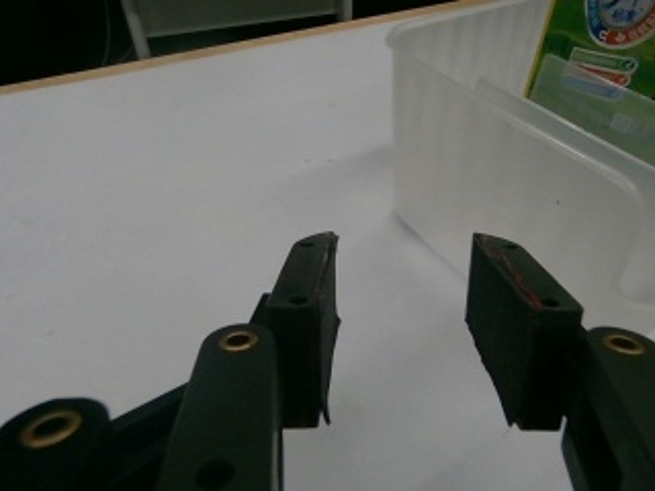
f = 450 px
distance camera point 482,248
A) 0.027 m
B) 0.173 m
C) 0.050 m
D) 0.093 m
D) 0.093 m
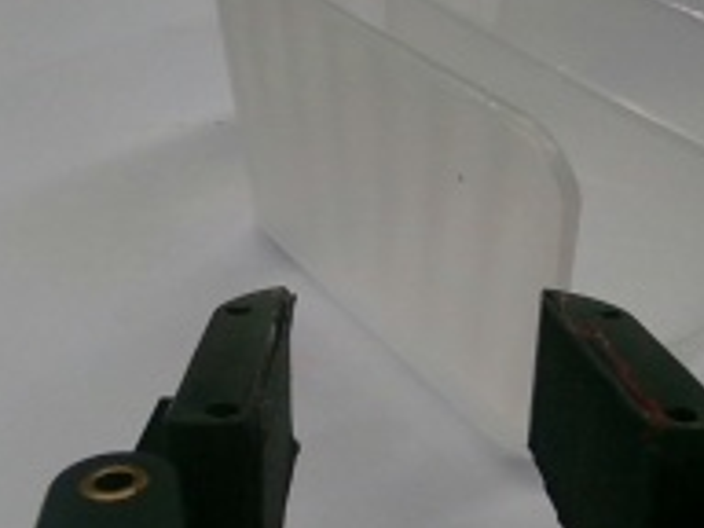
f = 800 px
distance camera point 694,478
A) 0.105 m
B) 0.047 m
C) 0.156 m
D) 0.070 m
D) 0.070 m
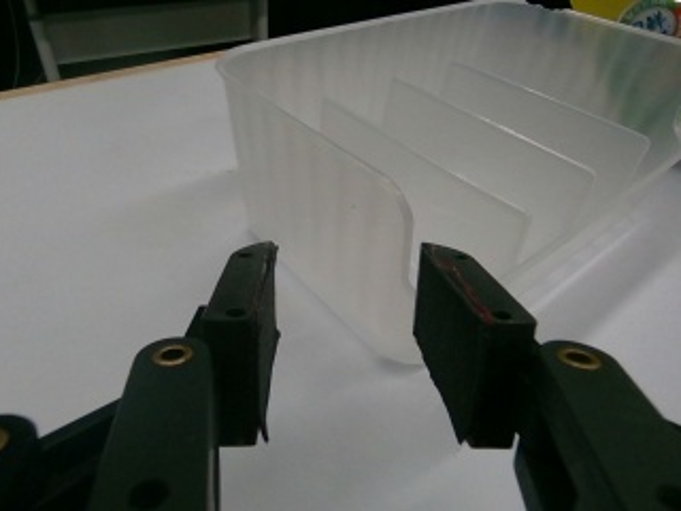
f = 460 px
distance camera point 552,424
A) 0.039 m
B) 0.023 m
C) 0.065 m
C) 0.065 m
